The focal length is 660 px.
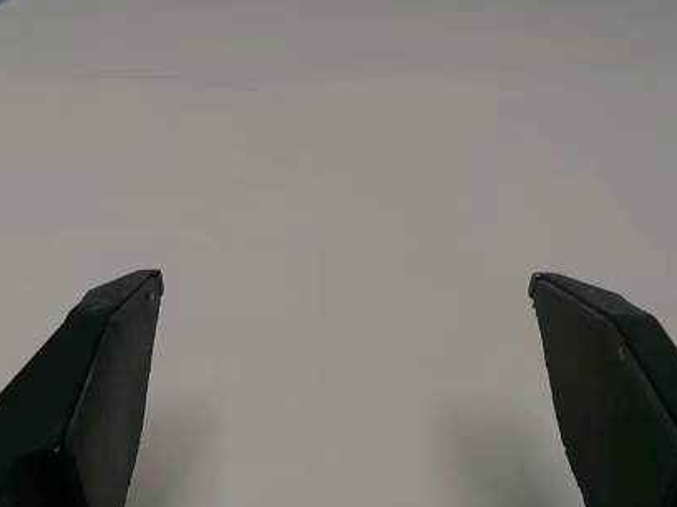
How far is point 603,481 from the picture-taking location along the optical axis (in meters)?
0.09

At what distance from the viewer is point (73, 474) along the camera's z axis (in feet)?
0.25

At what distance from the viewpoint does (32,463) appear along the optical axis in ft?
0.24

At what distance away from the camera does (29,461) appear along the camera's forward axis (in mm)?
72

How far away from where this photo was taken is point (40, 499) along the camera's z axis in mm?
75

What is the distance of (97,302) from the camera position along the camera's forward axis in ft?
0.33

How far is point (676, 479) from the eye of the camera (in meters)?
0.07

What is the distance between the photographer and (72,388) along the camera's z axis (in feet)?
0.27
